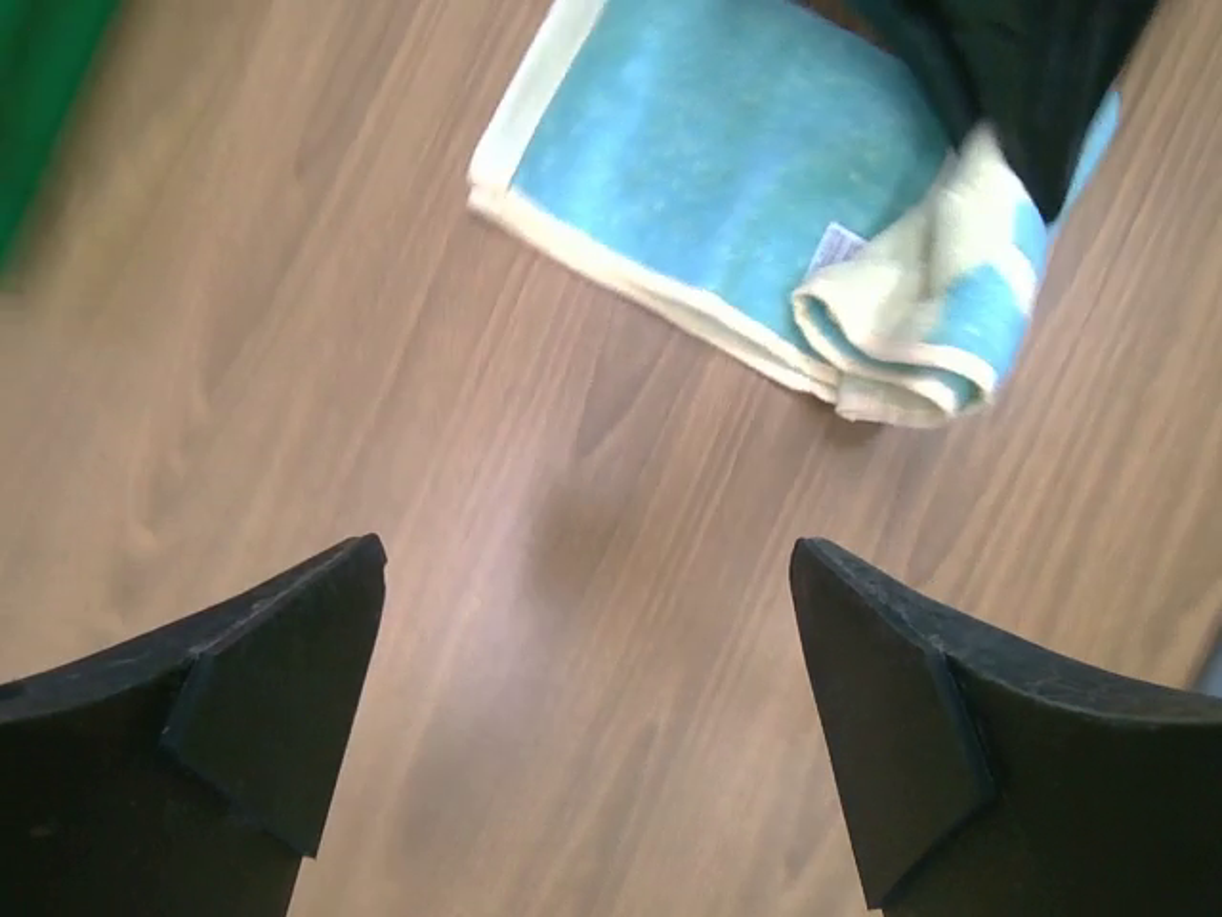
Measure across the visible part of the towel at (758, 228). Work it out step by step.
Actual size ≈ 12.9 cm
Edge pixels: (699, 337), (863, 41)
Apparent size = √((863 − 699)² + (337 − 41)²) = 338 px
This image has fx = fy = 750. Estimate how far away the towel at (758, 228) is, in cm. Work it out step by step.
Depth = focal length × actual size ÷ apparent size = 750 × 12.9 ÷ 338 = 28.6 cm
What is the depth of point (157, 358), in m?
0.299
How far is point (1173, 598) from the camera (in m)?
0.275
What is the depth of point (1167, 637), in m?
0.275
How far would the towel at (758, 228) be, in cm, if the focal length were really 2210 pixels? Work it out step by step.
Depth = focal length × actual size ÷ apparent size = 2210 × 12.9 ÷ 338 = 84.3 cm
